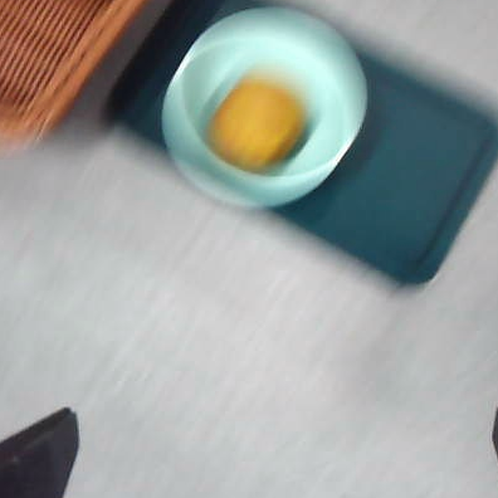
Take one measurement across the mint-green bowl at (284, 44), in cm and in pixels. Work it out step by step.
Physical span ≈ 12.0 cm
Edges: (186, 54), (341, 158)
Apparent span = sqrt((341 - 186)^2 + (158 - 54)^2) = 187 px
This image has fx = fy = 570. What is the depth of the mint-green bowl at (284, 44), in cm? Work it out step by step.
Distance = focal length * physical span / apparent span = 570 * 12.0 / 187 = 36.6 cm
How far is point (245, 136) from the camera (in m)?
0.376
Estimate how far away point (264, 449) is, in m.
0.381
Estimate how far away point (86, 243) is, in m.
0.402
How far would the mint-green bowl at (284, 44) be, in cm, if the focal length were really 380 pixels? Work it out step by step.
Distance = focal length * physical span / apparent span = 380 * 12.0 / 187 = 24.4 cm
